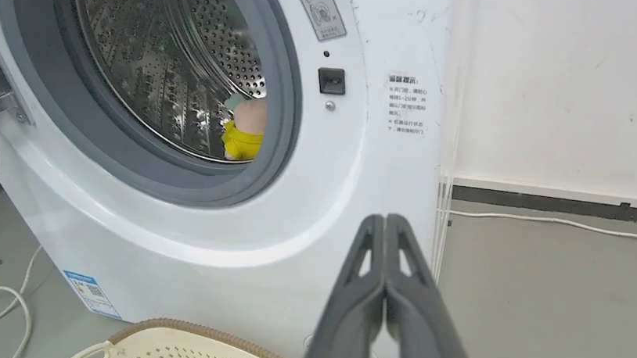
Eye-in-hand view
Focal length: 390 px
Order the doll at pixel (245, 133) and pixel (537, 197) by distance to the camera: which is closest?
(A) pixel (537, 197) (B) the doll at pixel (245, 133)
B
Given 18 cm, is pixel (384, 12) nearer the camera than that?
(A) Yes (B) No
B
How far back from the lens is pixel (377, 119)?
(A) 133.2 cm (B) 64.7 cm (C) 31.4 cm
C
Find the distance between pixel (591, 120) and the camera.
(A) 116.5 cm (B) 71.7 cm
B
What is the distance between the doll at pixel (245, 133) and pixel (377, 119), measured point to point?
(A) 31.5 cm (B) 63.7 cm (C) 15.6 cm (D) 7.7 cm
A
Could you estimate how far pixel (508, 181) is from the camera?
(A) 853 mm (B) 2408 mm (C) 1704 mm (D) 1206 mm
A
